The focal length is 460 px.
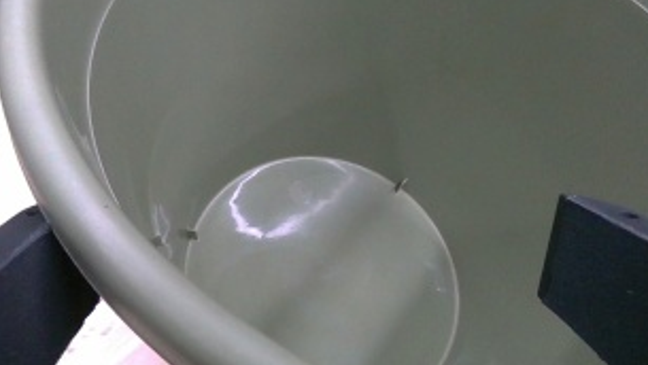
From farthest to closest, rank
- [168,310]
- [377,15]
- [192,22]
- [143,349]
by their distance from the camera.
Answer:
1. [143,349]
2. [377,15]
3. [192,22]
4. [168,310]

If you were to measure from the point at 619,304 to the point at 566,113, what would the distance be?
120mm

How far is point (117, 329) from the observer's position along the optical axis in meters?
0.24

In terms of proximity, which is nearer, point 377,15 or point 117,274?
point 117,274

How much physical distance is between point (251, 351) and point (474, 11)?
165 millimetres

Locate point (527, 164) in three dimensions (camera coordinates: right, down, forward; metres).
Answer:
(0.078, -0.007, 0.186)

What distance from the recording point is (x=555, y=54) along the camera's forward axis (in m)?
0.18

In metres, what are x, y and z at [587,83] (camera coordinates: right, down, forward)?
(0.095, -0.036, 0.176)

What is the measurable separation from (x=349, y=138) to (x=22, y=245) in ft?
0.50

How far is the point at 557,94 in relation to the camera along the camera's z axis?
0.18m

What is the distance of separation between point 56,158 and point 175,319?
0.103ft

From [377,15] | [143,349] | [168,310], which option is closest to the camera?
[168,310]

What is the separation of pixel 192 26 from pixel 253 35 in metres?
0.03

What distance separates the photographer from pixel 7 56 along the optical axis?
0.07 metres

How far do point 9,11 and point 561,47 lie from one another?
176mm

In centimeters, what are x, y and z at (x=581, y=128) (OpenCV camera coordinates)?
(9.3, -2.0, 17.8)

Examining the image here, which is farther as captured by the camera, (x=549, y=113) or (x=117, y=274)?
(x=549, y=113)

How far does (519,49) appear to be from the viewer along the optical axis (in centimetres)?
18.2

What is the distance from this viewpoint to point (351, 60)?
0.19m

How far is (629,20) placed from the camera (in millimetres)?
168

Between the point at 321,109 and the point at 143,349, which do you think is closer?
the point at 321,109

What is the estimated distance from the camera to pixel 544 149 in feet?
0.60

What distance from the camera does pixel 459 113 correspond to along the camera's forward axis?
194 millimetres
